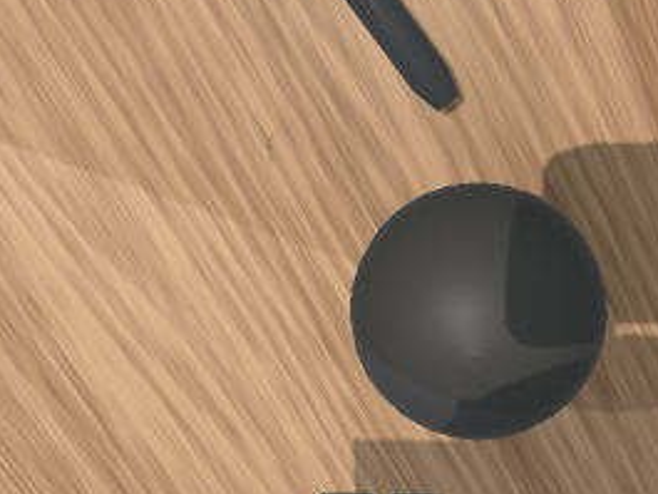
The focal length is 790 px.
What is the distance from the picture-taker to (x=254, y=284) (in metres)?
0.21

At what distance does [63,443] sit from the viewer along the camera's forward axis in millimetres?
237

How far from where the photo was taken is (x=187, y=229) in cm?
21.1

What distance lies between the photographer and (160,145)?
0.21 metres

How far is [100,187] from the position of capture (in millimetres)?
213

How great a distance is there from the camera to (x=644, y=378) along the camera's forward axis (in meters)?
0.20
